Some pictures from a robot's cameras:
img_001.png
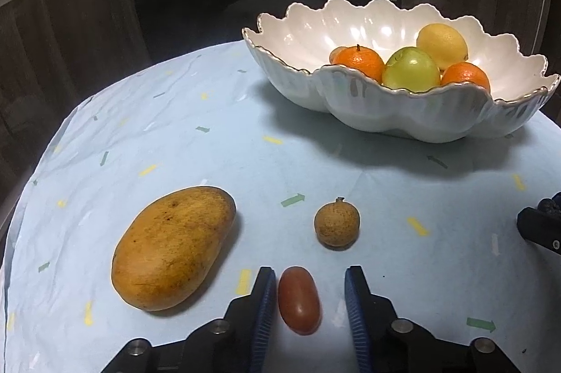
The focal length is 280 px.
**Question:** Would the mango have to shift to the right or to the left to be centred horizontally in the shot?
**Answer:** right

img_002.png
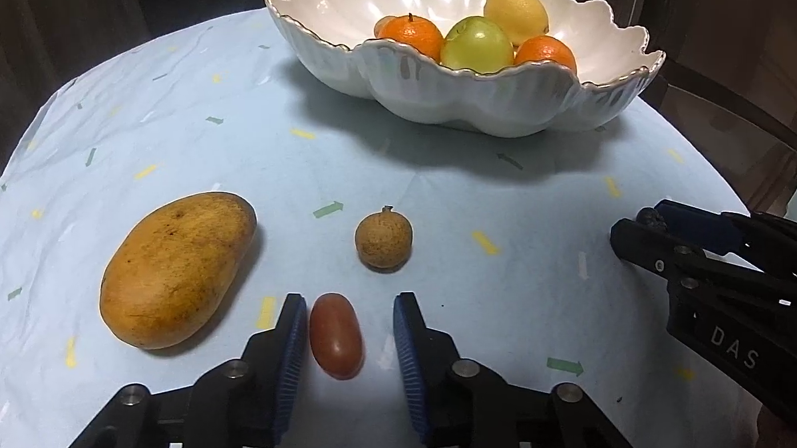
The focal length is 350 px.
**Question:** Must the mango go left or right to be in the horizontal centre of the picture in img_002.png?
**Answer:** right

